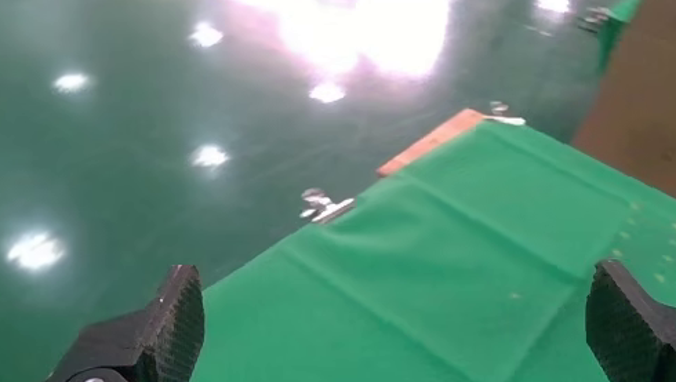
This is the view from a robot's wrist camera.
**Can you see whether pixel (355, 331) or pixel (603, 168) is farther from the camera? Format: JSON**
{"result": "pixel (603, 168)"}

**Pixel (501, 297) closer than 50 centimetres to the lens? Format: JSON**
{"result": false}

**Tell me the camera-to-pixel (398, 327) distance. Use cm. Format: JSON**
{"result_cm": 71.5}

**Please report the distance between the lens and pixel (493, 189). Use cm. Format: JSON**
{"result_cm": 100.5}

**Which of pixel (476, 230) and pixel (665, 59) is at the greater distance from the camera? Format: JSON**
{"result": "pixel (665, 59)"}

